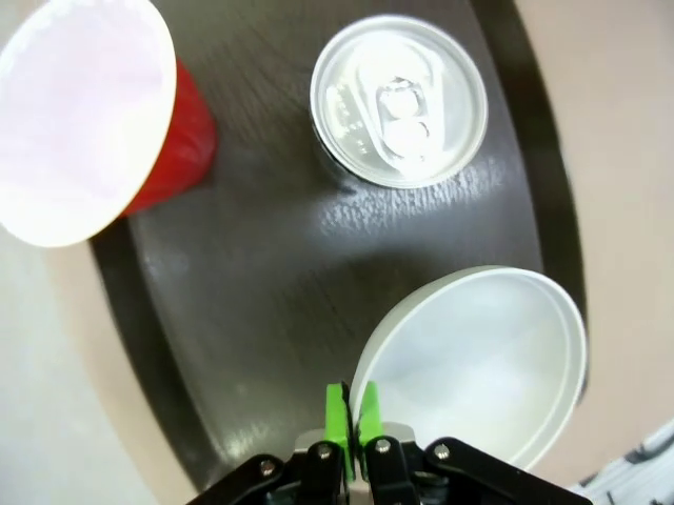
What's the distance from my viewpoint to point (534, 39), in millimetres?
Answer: about 222 millimetres
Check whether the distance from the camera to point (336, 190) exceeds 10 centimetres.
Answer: yes
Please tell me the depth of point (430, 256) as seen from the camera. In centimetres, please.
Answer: about 22.4 centimetres
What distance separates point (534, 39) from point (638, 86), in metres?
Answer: about 0.136 metres
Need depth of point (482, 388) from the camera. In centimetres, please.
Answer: about 15.8 centimetres
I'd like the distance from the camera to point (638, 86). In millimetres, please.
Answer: about 242 millimetres
